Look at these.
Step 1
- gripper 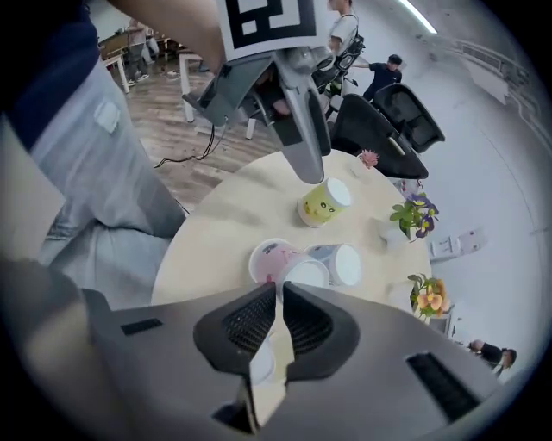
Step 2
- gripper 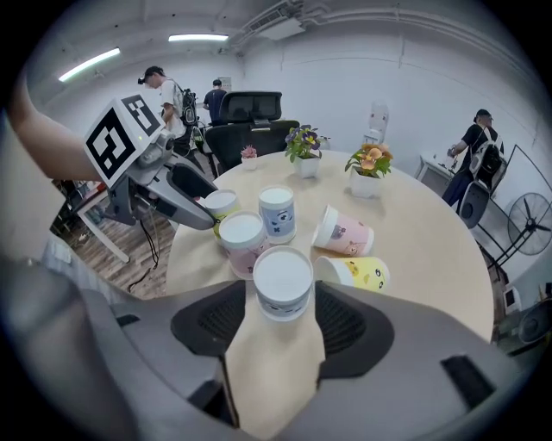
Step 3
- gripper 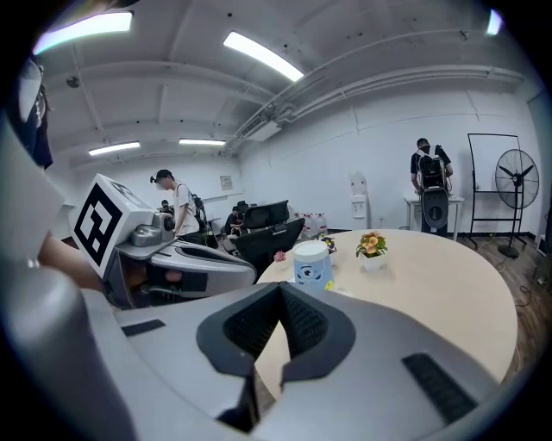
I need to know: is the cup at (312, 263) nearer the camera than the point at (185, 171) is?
Yes
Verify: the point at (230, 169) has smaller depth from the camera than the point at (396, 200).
No
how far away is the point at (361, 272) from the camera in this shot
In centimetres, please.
42.7 cm
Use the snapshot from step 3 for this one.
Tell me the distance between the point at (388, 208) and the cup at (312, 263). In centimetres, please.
272.3 cm
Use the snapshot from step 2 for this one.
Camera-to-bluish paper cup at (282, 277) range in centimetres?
10.4 cm
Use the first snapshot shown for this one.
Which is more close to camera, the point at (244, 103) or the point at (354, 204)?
The point at (244, 103)
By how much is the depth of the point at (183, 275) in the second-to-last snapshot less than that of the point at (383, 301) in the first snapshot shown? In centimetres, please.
6.0 cm
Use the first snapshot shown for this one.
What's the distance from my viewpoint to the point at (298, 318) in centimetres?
8.2 cm
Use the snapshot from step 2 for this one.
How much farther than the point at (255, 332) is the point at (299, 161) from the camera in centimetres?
23.2 cm
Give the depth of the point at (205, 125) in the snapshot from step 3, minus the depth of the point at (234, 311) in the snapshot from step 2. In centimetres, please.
278.5 cm
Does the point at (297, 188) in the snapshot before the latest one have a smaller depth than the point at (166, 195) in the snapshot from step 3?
Yes
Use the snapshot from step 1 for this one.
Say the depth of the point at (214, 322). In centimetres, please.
4.9 cm
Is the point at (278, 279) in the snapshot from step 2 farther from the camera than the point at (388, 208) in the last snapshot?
No
